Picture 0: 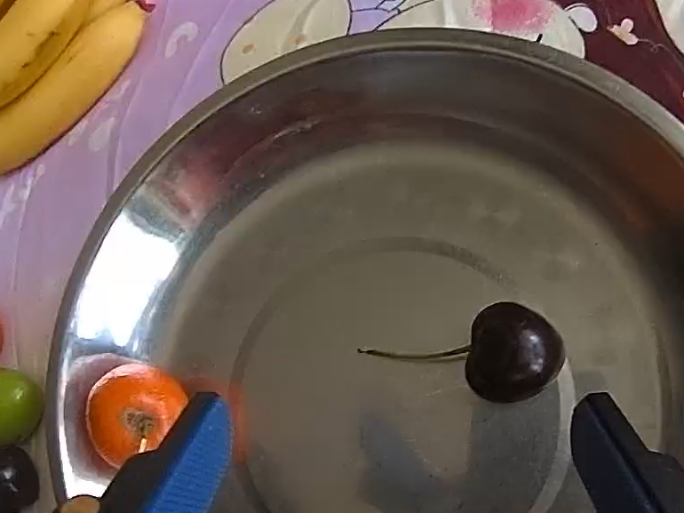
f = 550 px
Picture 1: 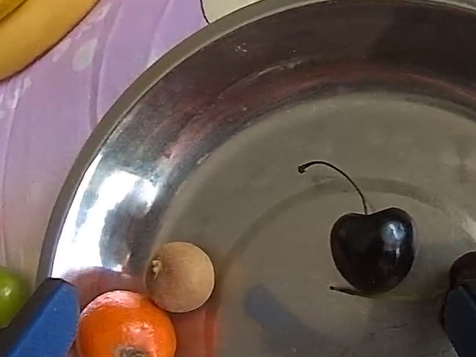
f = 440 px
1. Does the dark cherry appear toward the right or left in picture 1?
right
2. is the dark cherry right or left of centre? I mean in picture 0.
right
